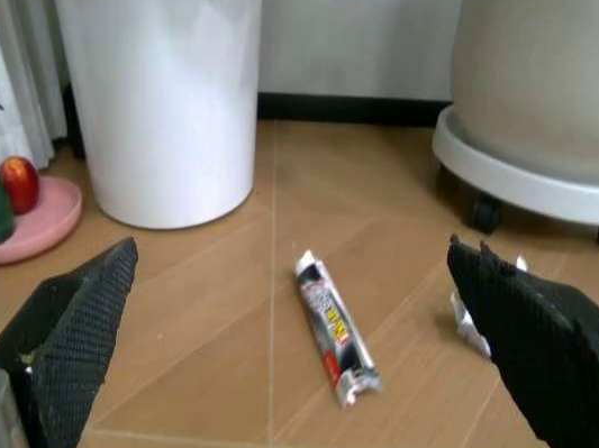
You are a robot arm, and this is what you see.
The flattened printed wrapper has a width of 2.2 in.
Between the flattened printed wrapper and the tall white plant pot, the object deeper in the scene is the tall white plant pot.
